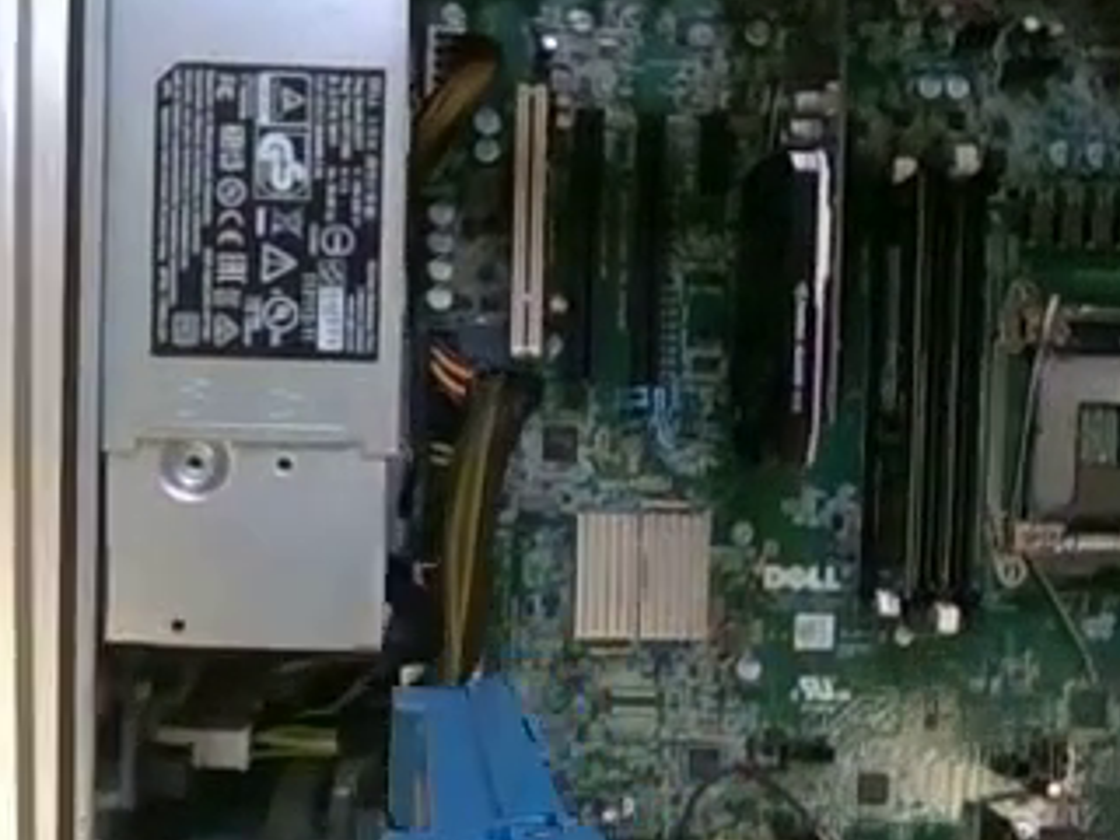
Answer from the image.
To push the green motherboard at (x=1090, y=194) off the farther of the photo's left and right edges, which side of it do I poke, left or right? right
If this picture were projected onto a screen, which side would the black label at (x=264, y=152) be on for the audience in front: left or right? left
